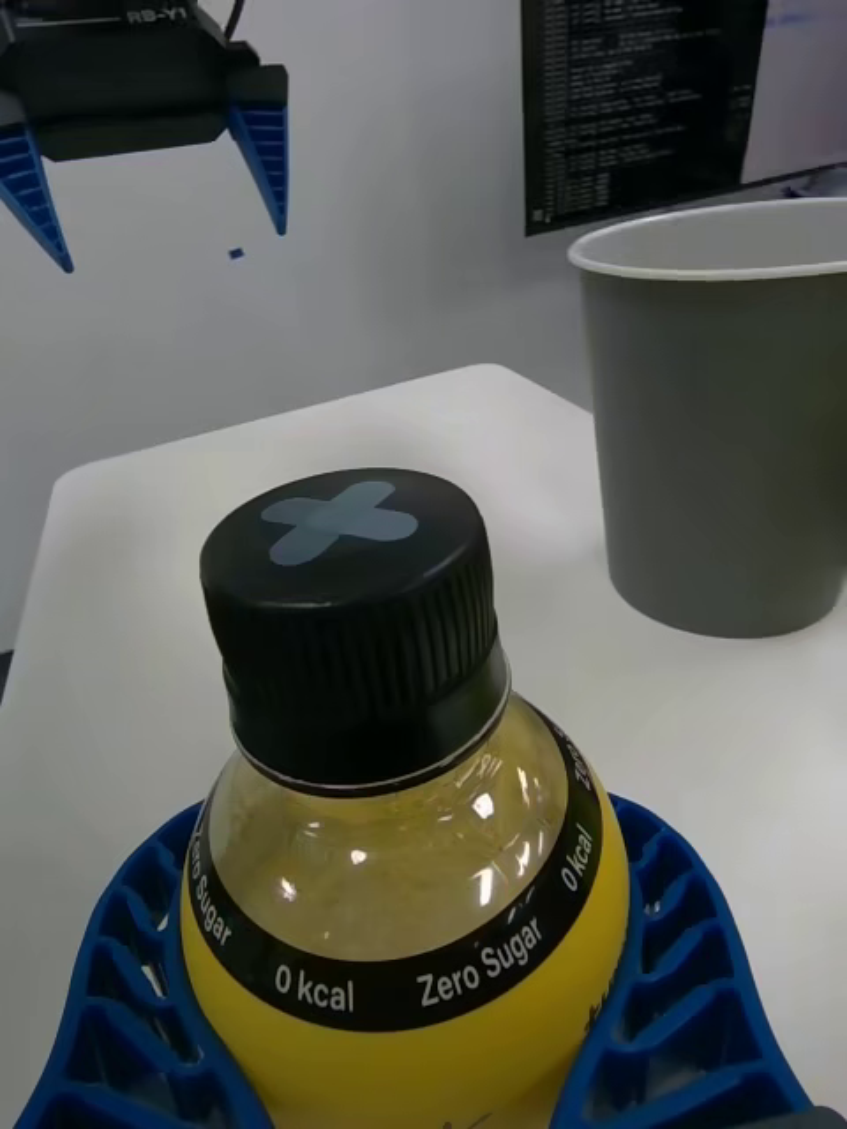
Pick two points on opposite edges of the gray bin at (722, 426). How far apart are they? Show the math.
Real size: about 28.9 cm
Opposite edges: (705, 208), (744, 637)
Size in the image = sqrt((744 - 705)^2 + (637 - 208)^2) = 431 px
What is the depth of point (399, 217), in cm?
166.1
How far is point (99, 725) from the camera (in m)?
0.45
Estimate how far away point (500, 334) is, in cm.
191.2
